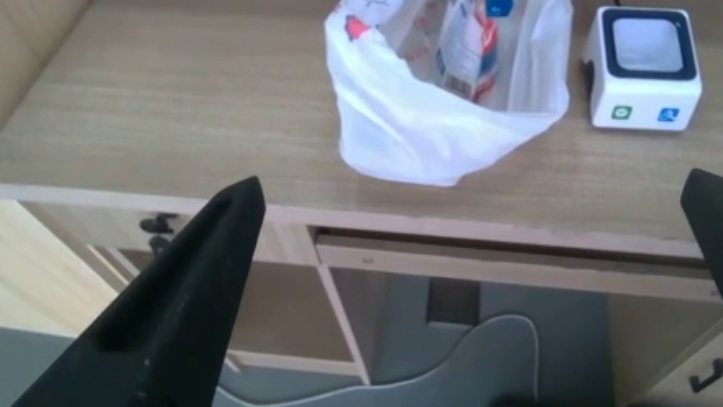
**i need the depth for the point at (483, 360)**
It's roughly 42.2 inches from the lens.

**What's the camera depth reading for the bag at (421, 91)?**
16.4 inches from the camera.

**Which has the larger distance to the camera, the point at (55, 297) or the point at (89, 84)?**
Probably the point at (55, 297).

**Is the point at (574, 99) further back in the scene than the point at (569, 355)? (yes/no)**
no

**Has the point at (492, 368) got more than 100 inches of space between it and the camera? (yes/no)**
no

